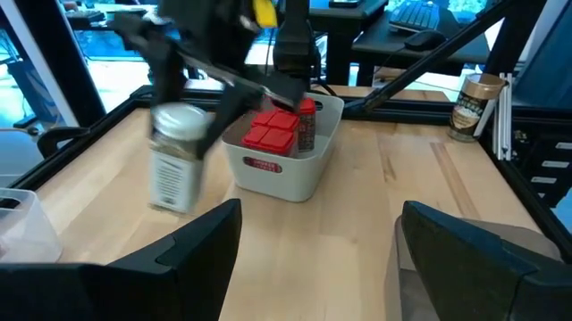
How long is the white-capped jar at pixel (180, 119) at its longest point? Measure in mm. Roughly 106 millimetres at its longest.
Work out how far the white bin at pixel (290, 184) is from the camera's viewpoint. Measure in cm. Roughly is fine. Roughly 38 centimetres.
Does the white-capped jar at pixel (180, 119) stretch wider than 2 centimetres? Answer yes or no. Yes
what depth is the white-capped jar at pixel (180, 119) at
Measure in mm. 253 millimetres.
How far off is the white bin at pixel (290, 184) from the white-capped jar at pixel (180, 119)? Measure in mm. My estimate is 176 millimetres.
